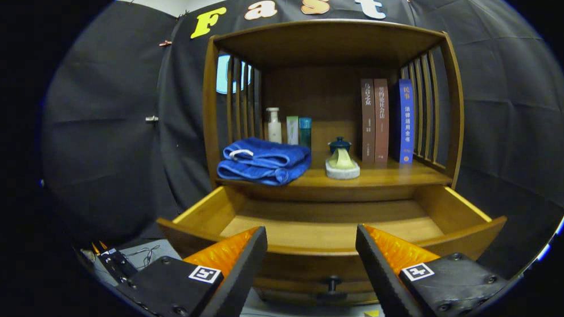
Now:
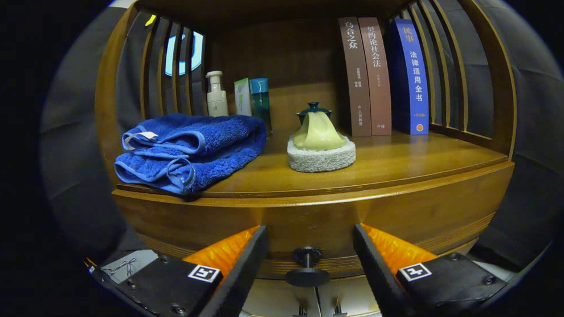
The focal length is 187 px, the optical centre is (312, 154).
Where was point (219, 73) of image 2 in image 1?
[277, 109]
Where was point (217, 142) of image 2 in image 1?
[294, 162]
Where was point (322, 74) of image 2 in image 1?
[346, 114]
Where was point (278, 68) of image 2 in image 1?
[317, 107]
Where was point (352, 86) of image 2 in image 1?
[365, 131]
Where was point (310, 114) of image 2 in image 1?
[338, 150]
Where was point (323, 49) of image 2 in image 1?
[349, 95]
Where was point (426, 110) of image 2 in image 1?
[411, 147]
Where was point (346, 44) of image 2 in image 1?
[364, 101]
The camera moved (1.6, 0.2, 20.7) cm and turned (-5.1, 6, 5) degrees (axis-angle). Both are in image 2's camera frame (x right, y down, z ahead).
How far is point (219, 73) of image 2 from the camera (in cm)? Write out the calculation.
Same point in image 1: (277, 109)
Lens distortion: too large to triangulate
Depth by eye ≈ 33.0 cm
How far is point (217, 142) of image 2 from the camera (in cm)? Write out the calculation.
Same point in image 1: (294, 162)
Lens distortion: too large to triangulate
Depth by eye ≈ 16.6 cm
